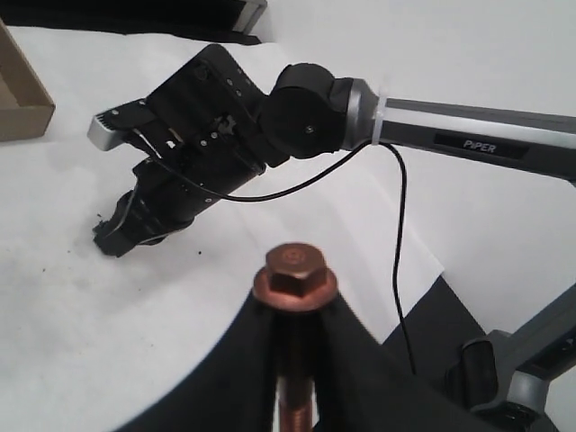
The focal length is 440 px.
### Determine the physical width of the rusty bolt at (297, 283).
19 millimetres

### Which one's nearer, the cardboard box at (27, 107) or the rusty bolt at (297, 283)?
the rusty bolt

